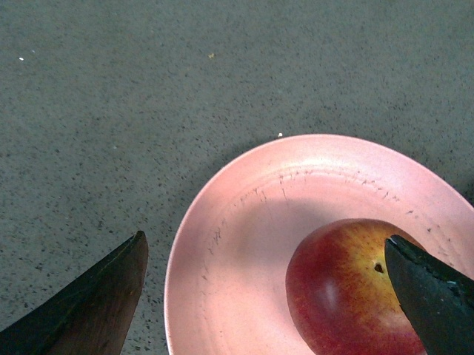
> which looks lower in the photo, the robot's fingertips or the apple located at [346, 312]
the apple located at [346, 312]
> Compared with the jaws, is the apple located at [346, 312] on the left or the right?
right
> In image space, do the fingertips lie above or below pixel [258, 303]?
above
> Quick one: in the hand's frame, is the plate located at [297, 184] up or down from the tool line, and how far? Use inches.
2.0 down
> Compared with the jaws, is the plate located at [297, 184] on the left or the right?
right
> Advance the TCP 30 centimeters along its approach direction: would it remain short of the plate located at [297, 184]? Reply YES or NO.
NO
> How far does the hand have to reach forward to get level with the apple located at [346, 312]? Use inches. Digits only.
0.2
